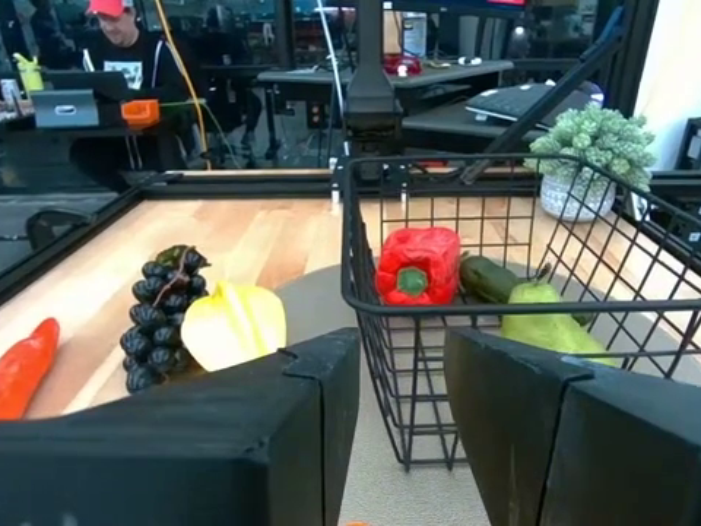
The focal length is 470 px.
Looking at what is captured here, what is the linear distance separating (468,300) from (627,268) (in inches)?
7.86

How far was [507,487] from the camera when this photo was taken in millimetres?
74

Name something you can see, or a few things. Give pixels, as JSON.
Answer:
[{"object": "basket", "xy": [533, 292]}]

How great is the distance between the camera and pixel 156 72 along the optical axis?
2.246m

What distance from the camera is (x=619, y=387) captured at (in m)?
0.055

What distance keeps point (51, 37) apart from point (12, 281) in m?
2.972

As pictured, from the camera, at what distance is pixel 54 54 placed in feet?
8.979

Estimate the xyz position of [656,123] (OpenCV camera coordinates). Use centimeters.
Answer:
(201.4, -91.8, 304.8)

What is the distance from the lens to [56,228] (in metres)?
0.618

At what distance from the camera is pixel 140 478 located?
0.116ft

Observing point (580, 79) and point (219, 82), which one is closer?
point (580, 79)

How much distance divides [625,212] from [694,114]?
3.166 m

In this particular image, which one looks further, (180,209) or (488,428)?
(180,209)

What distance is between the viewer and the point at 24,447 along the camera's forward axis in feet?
0.117

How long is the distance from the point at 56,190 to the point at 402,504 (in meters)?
3.779

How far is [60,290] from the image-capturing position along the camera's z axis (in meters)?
0.497

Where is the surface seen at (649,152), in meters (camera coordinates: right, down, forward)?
(0.347, -0.128, 0.539)

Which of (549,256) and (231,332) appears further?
(549,256)
